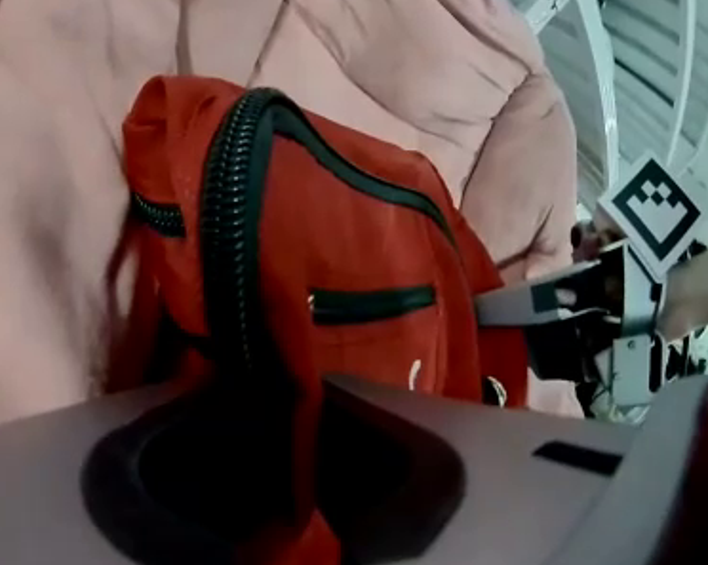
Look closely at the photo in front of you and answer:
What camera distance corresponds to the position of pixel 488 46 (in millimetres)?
284

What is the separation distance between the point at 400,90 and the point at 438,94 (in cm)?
5.1

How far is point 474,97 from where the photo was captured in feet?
1.088

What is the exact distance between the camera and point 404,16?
0.765 ft

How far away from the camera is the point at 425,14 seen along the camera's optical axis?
0.237 m

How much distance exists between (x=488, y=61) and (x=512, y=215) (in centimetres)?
20.8

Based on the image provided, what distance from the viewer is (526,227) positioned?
1.322 ft

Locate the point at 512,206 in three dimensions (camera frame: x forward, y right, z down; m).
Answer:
(0.401, 0.231, -0.099)

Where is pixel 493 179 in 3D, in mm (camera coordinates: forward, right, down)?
(403, 209, -139)

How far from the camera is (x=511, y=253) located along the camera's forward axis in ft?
1.333

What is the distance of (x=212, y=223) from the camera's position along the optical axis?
0.253 ft

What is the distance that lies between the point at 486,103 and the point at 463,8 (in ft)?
0.433

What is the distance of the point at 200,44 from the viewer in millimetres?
133

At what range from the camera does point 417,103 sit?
317 mm

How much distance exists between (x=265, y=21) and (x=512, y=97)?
38.4 centimetres

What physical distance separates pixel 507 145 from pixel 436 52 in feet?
0.616

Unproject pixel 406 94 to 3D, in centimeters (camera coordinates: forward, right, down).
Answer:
(30.3, 7.3, -21.7)
